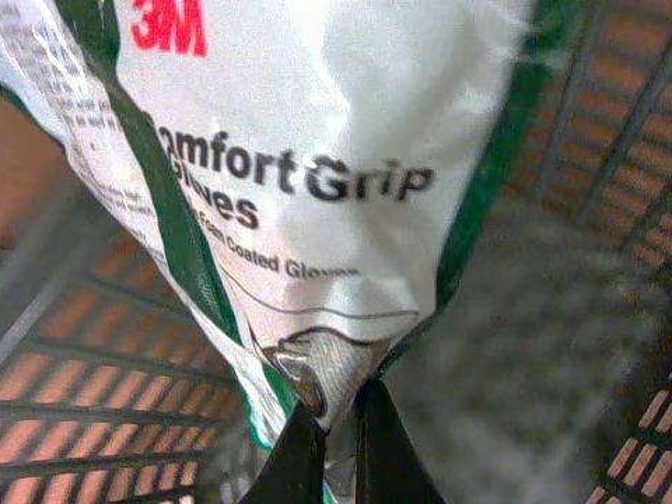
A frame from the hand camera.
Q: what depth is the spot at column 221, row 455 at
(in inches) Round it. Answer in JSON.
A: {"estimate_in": 15}
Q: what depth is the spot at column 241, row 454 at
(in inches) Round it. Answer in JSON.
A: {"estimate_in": 15}
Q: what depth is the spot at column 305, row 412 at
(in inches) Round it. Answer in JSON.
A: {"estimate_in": 3}
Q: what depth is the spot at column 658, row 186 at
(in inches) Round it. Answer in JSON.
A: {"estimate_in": 10}
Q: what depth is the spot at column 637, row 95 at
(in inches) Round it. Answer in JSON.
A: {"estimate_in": 9}
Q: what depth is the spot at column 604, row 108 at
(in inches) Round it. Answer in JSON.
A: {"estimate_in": 10}
